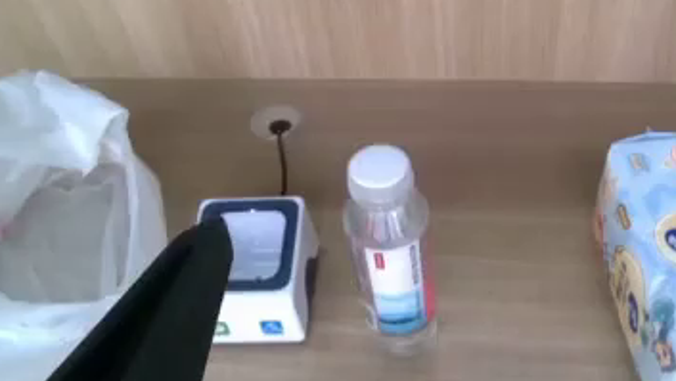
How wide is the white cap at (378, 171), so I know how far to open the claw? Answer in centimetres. Around 3.8 cm across.
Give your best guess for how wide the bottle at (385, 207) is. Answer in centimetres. roughly 4.6 cm
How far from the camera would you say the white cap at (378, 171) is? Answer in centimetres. About 37.4 cm from the camera.
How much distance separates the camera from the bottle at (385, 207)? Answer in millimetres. That's 381 mm.
